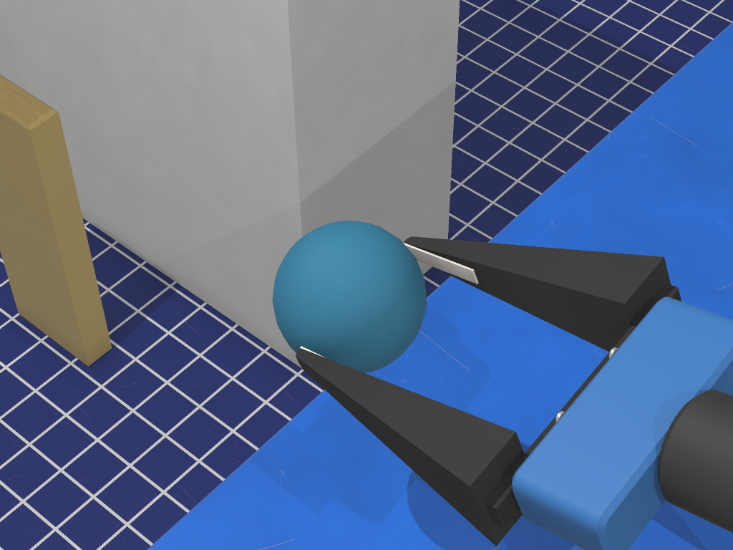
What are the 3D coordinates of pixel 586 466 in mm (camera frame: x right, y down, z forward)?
(76, 66, 477)

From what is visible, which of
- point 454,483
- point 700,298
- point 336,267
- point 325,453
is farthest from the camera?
point 700,298

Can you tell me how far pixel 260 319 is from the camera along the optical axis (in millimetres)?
1666

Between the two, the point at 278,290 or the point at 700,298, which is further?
the point at 700,298

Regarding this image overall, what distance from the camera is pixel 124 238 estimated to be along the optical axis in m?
1.796

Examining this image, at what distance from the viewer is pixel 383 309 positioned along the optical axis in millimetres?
569

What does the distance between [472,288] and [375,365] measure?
7.17 inches

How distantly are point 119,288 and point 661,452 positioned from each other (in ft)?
4.453

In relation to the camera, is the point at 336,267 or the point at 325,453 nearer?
the point at 336,267

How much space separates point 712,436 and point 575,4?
5.847ft

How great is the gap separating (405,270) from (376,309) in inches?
0.90

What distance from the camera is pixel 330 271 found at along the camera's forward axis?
56.8 centimetres

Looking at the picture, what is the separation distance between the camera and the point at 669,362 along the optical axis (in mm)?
498

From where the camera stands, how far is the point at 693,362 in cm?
49.5

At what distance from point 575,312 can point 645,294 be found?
0.105 feet

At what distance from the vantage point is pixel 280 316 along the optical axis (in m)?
0.584

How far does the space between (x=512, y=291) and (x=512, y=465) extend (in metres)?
0.097

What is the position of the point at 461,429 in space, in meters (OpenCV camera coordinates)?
(0.035, 0.056, 0.504)

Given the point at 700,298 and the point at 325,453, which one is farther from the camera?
the point at 700,298

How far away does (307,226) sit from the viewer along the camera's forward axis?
1.485m

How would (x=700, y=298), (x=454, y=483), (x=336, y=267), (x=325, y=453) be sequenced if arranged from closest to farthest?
(x=454, y=483) → (x=336, y=267) → (x=325, y=453) → (x=700, y=298)

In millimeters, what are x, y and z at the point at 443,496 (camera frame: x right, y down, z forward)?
(29, 84, 522)

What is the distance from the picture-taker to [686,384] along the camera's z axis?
19.25 inches
